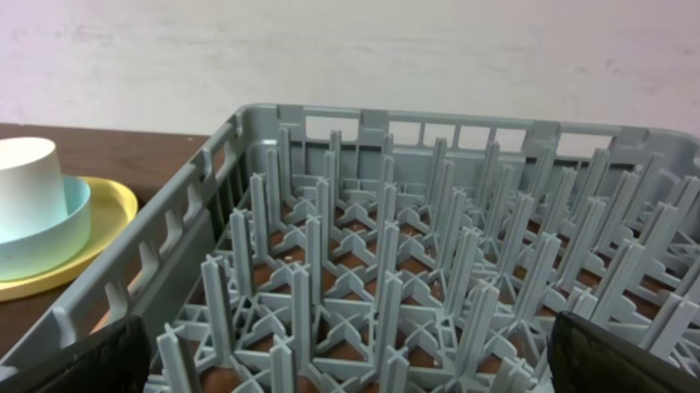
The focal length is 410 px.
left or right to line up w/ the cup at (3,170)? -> Left.
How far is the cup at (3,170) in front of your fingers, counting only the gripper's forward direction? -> The cup at (3,170): 215mm.
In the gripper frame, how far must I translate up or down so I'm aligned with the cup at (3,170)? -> You'd move 34mm down.
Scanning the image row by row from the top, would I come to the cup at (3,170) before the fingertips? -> Yes.
